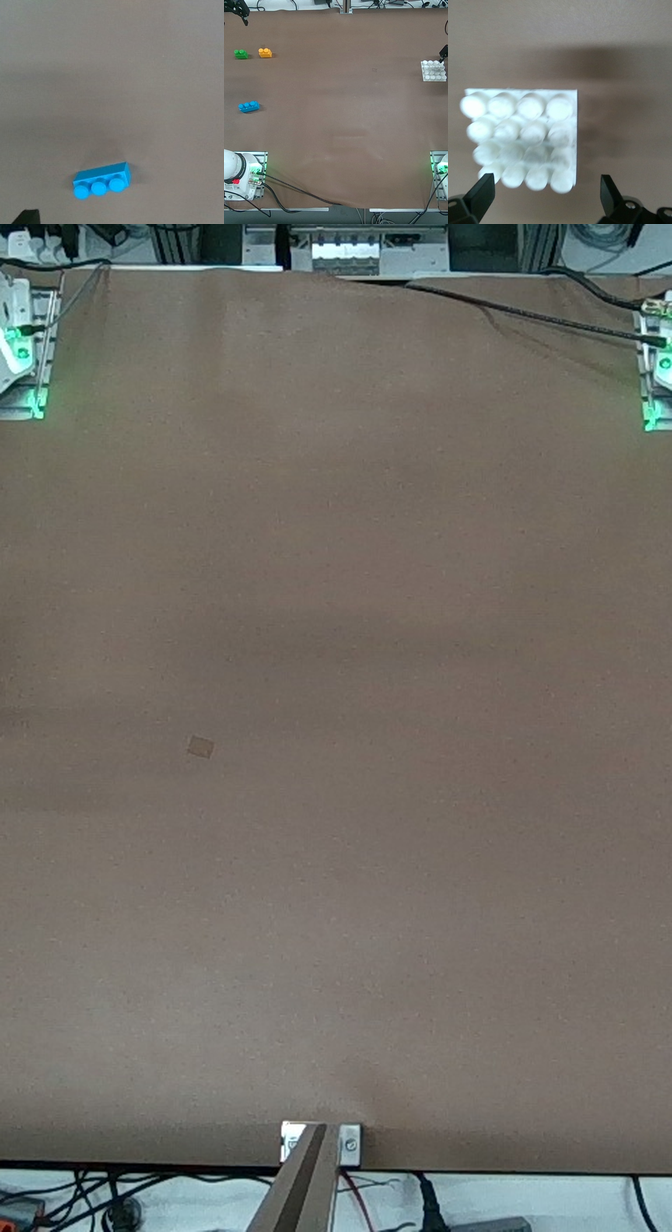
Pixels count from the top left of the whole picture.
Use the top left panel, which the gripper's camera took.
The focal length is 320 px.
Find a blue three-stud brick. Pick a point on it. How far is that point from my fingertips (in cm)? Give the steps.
Where the fingertips would meet: pixel (136, 213), depth ≈ 16.4 cm
Blue three-stud brick: pixel (102, 180), depth ≈ 56.6 cm
Forward = object depth - fingertip depth = 56.6 - 16.4 = 40.2 cm
Right of the fingertips ≈ -8.6 cm
Down from the fingertips ≈ 9.3 cm
Straight-line distance = √(forward² + right² + down²) = √(40.2² + (-8.6)² + 9.3²) = 42.1 cm
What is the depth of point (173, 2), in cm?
52.2
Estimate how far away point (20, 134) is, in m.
0.587
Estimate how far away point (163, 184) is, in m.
0.611
